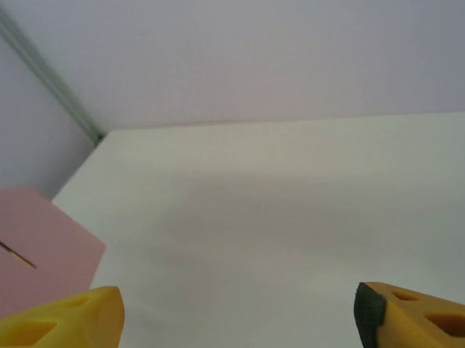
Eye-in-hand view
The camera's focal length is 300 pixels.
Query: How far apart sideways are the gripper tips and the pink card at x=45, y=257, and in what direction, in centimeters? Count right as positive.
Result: -17.6
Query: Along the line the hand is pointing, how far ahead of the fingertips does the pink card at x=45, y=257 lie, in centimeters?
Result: 14.5
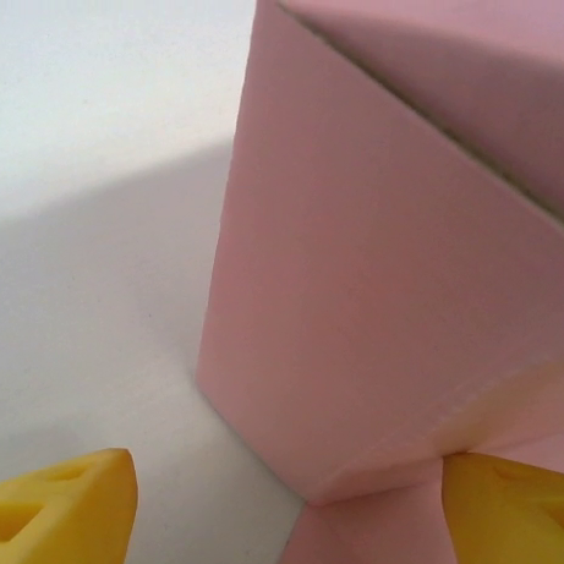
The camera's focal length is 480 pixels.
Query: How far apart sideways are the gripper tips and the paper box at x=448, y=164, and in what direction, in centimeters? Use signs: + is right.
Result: 1.5
